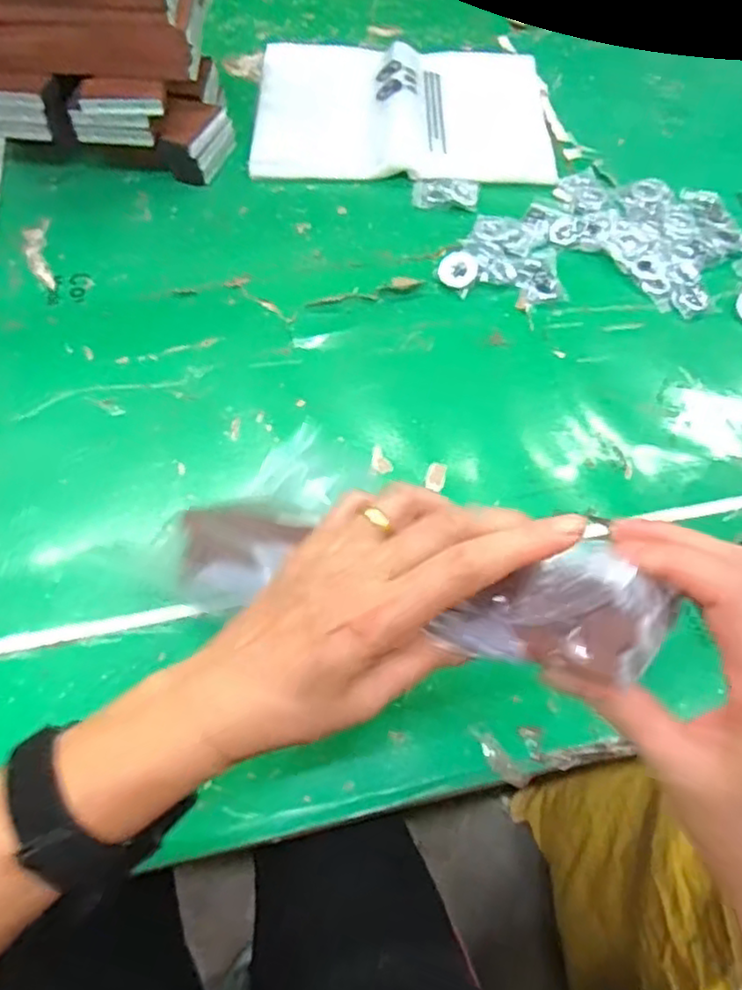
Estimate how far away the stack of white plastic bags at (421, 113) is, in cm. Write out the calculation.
Opposite edges: (255, 109), (545, 115)
Actual size ≈ 34.5 cm
Apparent size = √((545 − 255)² + (115 − 109)²) = 290 px
Focal length ≈ 670 px
Depth = focal length × actual size ÷ apparent size = 670 × 34.5 ÷ 290 = 79.7 cm
